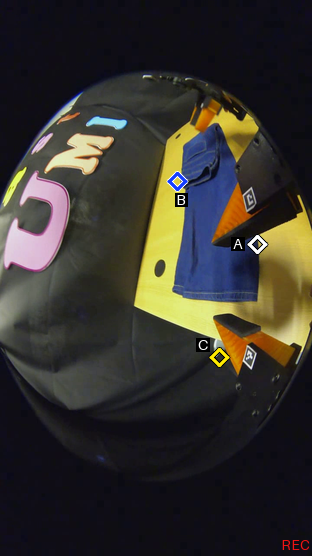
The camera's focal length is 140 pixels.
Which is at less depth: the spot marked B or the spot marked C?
Going with the spot marked B.
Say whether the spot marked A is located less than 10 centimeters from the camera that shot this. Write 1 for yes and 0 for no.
0
